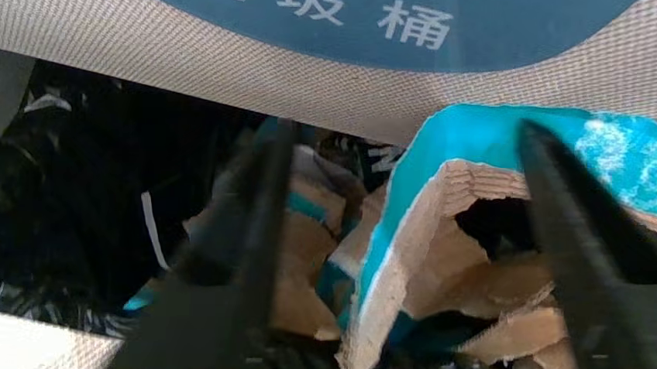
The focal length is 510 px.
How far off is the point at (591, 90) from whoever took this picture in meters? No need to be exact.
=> 0.10
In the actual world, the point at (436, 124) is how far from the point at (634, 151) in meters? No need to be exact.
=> 0.04
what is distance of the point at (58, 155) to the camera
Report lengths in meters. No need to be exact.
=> 0.20
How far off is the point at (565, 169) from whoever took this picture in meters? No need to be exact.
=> 0.10
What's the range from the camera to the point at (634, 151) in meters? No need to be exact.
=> 0.10
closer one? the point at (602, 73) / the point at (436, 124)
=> point at (602, 73)
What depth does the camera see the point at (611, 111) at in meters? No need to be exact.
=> 0.10
